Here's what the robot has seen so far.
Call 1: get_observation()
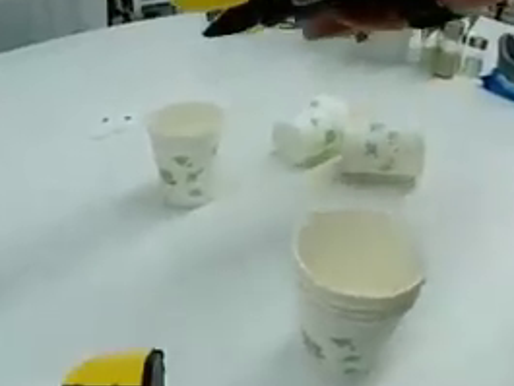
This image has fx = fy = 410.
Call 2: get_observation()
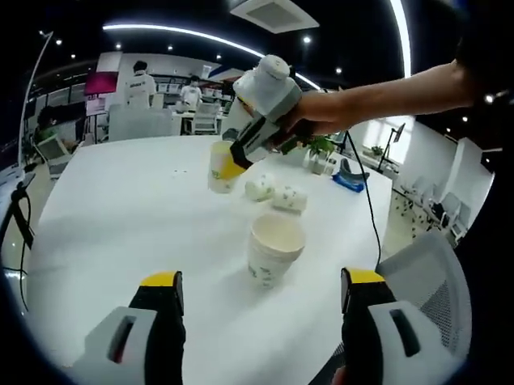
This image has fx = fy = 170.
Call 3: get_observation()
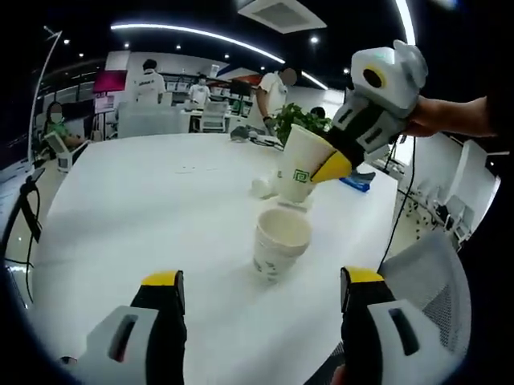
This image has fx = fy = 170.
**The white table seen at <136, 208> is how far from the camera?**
307 millimetres.

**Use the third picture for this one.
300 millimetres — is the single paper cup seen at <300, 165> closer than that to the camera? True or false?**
True.

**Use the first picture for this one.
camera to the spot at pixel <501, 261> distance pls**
336 millimetres.

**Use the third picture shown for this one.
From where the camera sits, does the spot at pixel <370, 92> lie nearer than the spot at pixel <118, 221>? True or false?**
True.

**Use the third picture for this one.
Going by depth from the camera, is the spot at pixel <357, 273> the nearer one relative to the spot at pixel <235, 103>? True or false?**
True.

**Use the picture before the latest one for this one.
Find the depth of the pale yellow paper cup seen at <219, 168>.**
290 millimetres.

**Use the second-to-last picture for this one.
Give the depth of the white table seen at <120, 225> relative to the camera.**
265 millimetres.

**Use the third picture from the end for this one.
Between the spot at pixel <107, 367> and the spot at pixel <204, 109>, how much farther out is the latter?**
295 millimetres.

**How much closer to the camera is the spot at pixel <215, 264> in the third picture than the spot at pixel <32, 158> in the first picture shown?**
220 millimetres.

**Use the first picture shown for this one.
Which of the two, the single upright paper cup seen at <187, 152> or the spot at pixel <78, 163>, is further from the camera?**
The spot at pixel <78, 163>.

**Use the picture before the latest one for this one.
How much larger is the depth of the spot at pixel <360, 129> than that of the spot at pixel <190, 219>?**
4134 millimetres.

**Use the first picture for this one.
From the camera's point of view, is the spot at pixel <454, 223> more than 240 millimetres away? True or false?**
True.

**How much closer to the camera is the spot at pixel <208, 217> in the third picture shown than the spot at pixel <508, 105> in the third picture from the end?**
320 millimetres.

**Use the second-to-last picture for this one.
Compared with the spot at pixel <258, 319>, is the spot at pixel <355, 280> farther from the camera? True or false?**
False.

